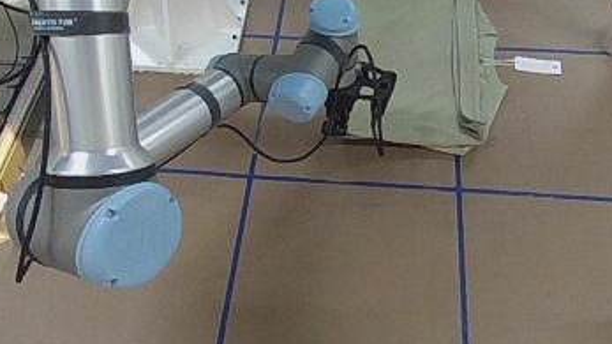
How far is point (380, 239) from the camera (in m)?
1.17
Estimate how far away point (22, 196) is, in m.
0.72
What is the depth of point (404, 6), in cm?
151.7
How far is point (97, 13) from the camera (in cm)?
62.4
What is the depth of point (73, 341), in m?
1.06
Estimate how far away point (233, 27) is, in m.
1.46
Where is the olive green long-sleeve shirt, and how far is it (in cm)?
(436, 37), 146.8 cm
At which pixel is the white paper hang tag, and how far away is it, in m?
(528, 64), 1.430 m
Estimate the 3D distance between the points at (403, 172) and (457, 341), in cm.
35.3
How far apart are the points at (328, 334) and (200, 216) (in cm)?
33.3
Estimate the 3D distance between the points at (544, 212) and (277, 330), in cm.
53.5
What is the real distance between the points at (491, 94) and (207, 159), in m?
0.60
